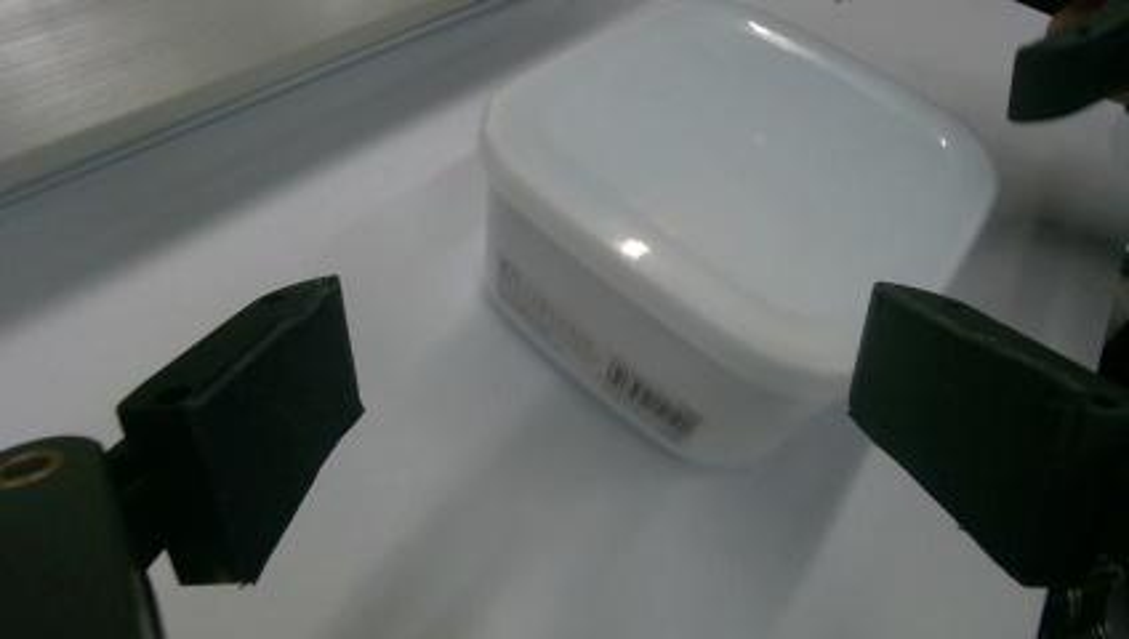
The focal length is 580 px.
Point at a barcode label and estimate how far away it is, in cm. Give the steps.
Position in the image: (589, 358)
Edges: (497, 280), (688, 433)
Apparent size = sqrt((688 - 497)**2 + (433 - 280)**2) = 245 px
Real size ~ 6.8 cm
Depth = focal length * real size / apparent size = 580 * 6.8 / 245 = 16.1 cm
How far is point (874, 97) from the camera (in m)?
0.169
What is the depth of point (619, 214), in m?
0.125
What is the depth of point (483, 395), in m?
0.167
